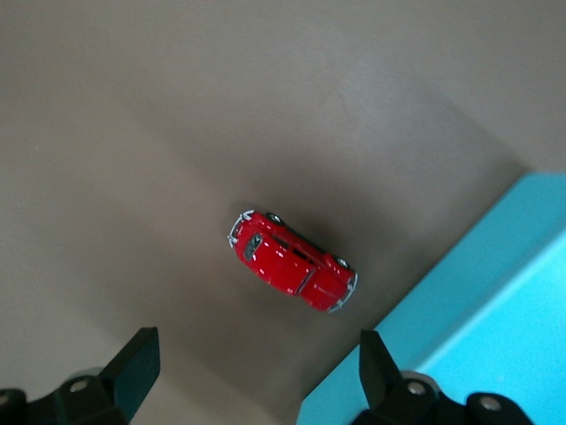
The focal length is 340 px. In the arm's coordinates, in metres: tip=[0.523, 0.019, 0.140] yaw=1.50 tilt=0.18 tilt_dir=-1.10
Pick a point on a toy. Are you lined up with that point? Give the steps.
Toy: pixel (293, 261)
Going straight down, the gripper lands at: (289, 265)
Offset right in the picture ≈ 0.003 m
Offset up in the picture ≈ 0.003 m
Picture right, in the arm's axes = (cos(yaw), sin(yaw)) = (cos(1.50), sin(1.50)) = (0.071, 0.997)
Picture up, in the arm's axes = (-sin(yaw), cos(yaw)) = (-0.997, 0.071)
Move = offset right · picture right + offset up · picture up = 0.003 · (0.071, 0.997) + 0.003 · (-0.997, 0.071) = (-0.003, 0.003) m
Goal = tip + move = (0.523, 0.019) + (-0.003, 0.003) = (0.520, 0.022) m
Distance to move = √((-0.003)² + 0.003²) = 0.004 m
Lined up (within 0.02 m)? 0.004 < 0.02, so yes
